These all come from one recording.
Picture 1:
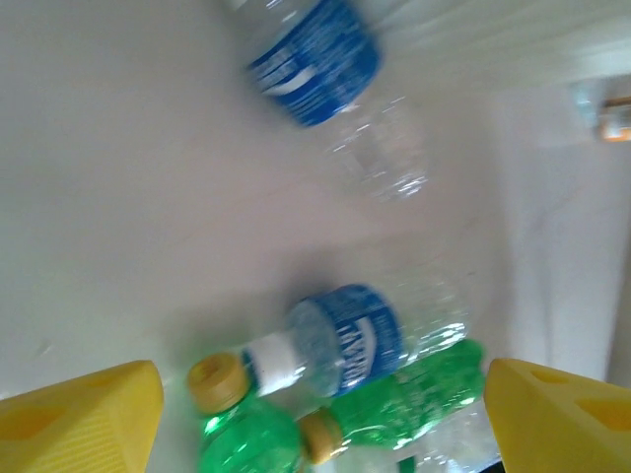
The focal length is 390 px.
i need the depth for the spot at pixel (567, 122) ~452 mm.
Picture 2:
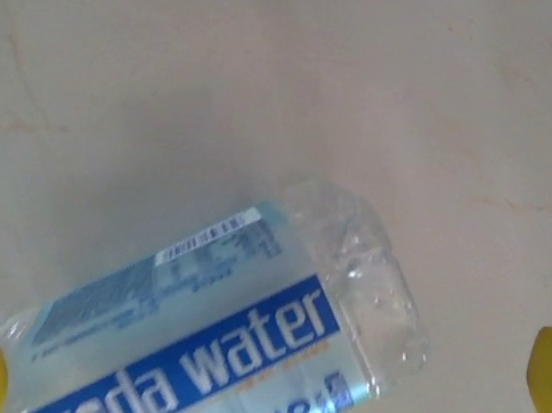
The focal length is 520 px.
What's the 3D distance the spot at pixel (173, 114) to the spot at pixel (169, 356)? ~80 mm.
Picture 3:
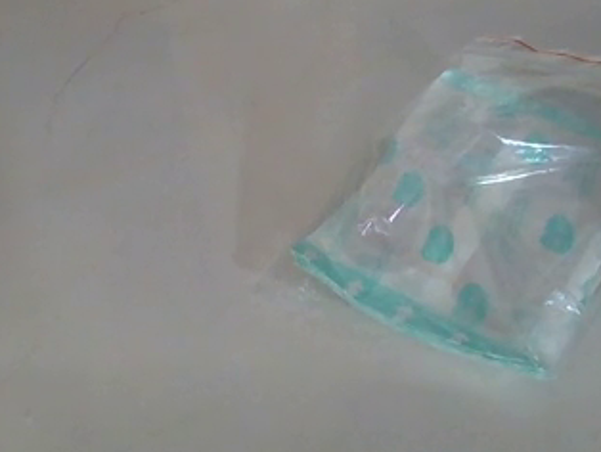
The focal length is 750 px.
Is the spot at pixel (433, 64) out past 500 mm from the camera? No.
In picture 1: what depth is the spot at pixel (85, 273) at ~193 mm.
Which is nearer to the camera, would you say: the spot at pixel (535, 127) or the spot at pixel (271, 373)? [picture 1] The spot at pixel (271, 373).
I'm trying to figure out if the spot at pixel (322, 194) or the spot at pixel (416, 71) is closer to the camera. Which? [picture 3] The spot at pixel (322, 194).
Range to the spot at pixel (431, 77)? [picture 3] ~250 mm.
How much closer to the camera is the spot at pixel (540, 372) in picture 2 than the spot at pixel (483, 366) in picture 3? 84 mm.
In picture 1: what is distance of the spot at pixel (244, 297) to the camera ~243 mm.
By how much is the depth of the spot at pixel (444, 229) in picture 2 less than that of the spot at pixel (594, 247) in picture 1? 335 mm.
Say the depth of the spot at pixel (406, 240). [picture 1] ~319 mm.
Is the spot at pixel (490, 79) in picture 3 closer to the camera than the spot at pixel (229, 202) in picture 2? No.
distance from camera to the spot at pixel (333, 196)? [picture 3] ~217 mm.
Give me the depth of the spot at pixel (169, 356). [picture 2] ~126 mm.
